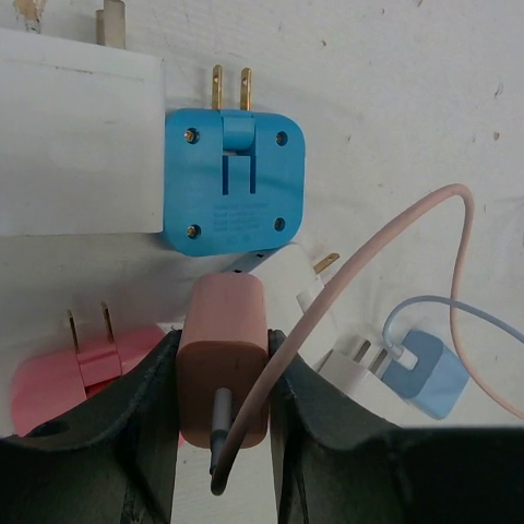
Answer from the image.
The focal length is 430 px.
### If I tell a helper to swap the pink adapter at (51, 382) with the plug at (234, 163), in which direction would they carry the plug at (234, 163) across the image, left or right?
Left

### Dragging the mouse pointer from the plug at (234, 163) to the pink adapter at (51, 382) in this image, which way would it move, right or left?
Left

### If the image is revealed gradually from the bottom up, which of the plug at (234, 163) or the pink adapter at (51, 382) appears first?
The pink adapter

